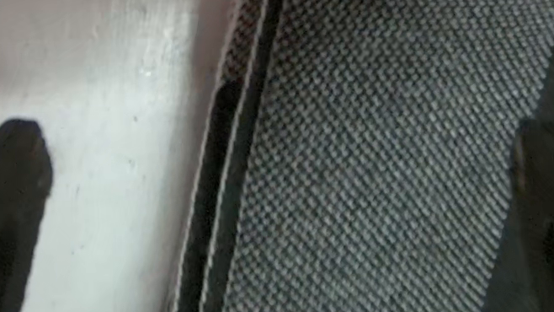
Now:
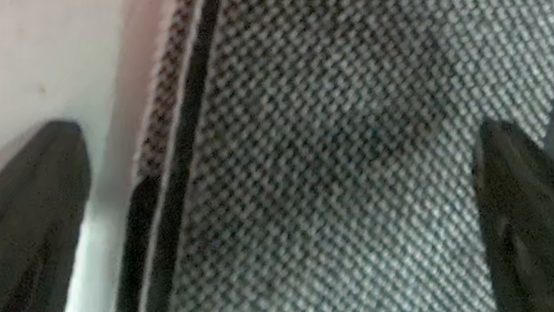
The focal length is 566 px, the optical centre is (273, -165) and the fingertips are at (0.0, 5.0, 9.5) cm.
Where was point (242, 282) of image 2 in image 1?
[300, 169]
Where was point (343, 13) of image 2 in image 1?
out of view
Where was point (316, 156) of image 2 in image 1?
[362, 72]
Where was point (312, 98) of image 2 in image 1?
[361, 23]
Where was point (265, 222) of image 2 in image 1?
[321, 121]
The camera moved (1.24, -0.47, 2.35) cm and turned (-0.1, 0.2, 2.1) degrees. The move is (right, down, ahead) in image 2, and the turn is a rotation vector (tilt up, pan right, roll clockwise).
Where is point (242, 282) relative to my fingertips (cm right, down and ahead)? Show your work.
In image 1: (300, 169)
Lens distortion: small
Without the rotation = (300, 169) rotated by (0.1, -0.2, -2.1) degrees = (310, 166)
Disparity in y = 166 - 282 = -116 px
Pixels from centre = 166 - (-165) = 331 px
Depth = (focal length × move down - pixels from centre × move ahead) / disparity = (566 × (-0.47) - 331 × 2.35) / (-116) = (-266.02 - 777.85) / (-116) = -1043.87 / (-116) = 9.0 cm
Right of the camera ≈ -0.5 cm
Down from the camera ≈ 6.6 cm
From the fingertips = (right, down, depth) - fingertips = (-0.5, 6.6, 9.0) - (0.0, 5.0, 9.5) = (-0.5, 1.6, -0.5) cm
Between the fingers? maybe
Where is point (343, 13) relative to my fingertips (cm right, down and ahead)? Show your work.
In image 1: out of view, so can't triangulate
Depth by eye ≈ 9.1 cm
Right of the camera ≈ 1.1 cm
Down from the camera ≈ 2.7 cm
From the fingertips = (right, down, depth) - fingertips = (1.1, 2.7, 9.1) - (0.0, 5.0, 9.5) = (1.1, -2.3, -0.4) cm
Between the fingers? no
